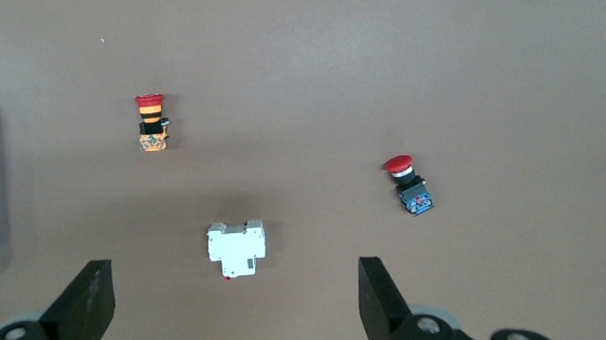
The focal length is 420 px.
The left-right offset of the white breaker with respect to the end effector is 0.024 metres to the left.
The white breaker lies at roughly 0.573 metres from the camera.
